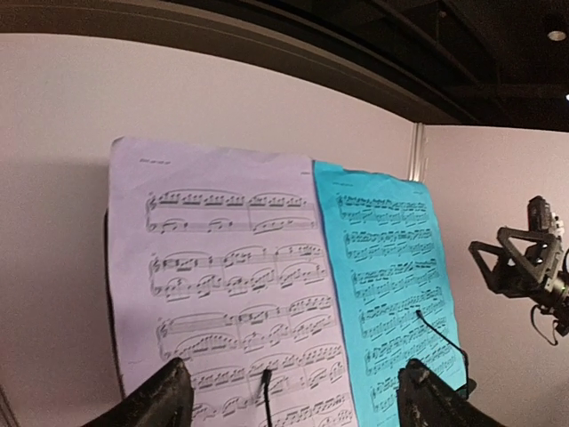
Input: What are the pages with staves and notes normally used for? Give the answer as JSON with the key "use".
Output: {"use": "reading music while playing an instrument"}
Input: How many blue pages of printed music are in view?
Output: There is one blue page of printed music.
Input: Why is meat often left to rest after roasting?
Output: Resting lets the juices settle back through the meat so fewer run out when it is carved.
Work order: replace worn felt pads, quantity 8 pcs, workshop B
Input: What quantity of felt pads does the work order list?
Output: The work order lists 8 pcs of felt pads.
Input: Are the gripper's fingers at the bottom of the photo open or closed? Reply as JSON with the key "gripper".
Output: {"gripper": "open"}
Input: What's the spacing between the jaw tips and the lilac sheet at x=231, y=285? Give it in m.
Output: roughly 0.137 metres
